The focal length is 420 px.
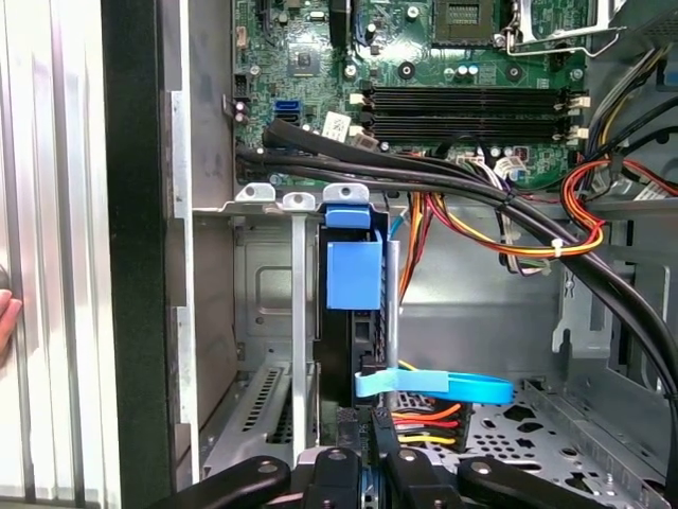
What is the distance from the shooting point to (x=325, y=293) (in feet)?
0.54

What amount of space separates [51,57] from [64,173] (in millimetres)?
84

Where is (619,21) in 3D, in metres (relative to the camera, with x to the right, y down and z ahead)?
(0.178, -0.151, 0.264)

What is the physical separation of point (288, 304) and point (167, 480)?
176 millimetres

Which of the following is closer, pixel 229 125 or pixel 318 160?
pixel 318 160

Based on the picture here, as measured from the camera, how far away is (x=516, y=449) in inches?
9.22

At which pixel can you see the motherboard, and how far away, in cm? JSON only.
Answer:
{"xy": [424, 64], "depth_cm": 28.9}

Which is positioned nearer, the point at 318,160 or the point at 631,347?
the point at 318,160

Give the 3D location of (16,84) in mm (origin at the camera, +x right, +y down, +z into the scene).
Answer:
(-240, -130, 308)

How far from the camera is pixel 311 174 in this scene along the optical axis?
0.756 feet

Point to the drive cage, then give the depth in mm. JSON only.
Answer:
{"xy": [278, 308], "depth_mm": 320}

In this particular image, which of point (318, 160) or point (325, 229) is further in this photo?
point (318, 160)

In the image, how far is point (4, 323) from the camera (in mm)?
308

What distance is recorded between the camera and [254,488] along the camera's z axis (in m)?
0.10

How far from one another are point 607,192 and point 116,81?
0.29 metres

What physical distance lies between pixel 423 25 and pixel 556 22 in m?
0.09

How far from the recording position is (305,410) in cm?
17.0

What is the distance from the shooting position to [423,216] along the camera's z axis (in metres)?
0.24

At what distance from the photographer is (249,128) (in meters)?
0.29
